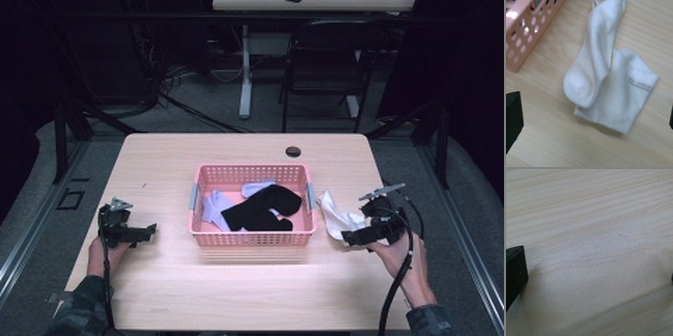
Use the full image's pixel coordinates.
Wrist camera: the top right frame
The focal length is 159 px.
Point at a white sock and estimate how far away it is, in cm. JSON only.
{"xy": [610, 90], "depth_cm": 19.7}
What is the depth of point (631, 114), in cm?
19.1
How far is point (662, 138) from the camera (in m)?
0.19
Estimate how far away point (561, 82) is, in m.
0.20
